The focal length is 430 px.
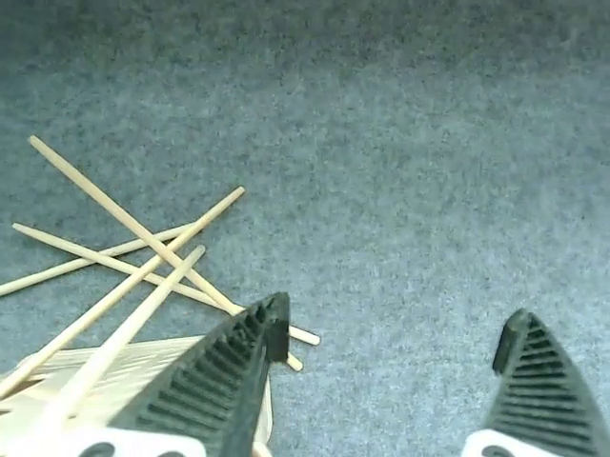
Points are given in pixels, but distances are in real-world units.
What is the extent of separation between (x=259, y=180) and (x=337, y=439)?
16.9 centimetres

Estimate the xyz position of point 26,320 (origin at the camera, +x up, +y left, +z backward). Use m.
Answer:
(-0.053, 0.167, -0.249)

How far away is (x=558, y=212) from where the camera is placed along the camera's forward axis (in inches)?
12.00

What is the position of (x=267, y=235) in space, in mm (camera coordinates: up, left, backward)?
(-4, 30, -276)

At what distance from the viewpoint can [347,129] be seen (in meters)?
0.294

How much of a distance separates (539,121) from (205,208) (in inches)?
9.67

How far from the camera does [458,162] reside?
11.85 inches

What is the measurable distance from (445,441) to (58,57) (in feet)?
1.135

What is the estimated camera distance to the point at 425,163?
29.8cm

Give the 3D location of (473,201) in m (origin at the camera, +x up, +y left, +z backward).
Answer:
(0.019, -0.110, -0.299)

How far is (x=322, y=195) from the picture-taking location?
0.934 feet

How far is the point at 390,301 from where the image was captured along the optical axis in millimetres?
281

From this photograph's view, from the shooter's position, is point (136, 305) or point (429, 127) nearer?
point (136, 305)

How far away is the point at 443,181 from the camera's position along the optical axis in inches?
11.72

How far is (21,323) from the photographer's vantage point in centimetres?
24.9

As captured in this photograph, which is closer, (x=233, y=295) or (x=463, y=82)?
(x=233, y=295)

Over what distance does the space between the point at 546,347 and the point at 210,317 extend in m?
0.205

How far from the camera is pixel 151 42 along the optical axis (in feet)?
0.935

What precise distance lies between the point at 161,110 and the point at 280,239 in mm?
113

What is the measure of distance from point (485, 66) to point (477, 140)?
0.190ft

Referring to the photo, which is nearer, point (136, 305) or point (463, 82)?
point (136, 305)
